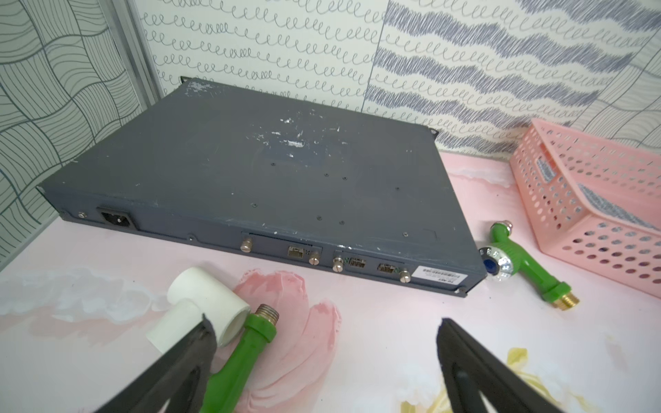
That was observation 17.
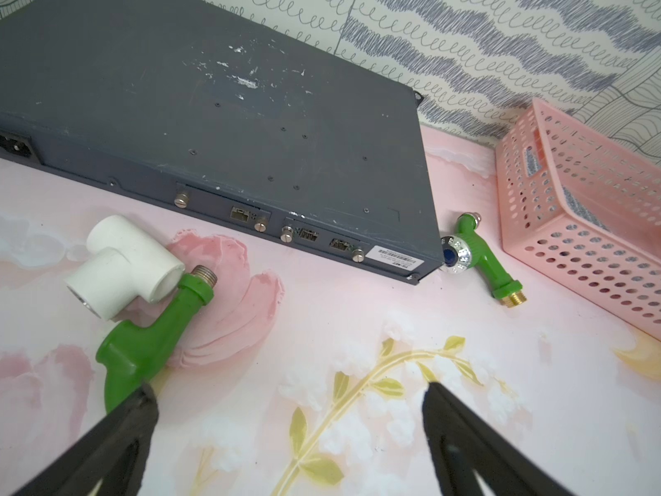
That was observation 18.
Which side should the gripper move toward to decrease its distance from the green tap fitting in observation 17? right
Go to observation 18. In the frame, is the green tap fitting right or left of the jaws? left
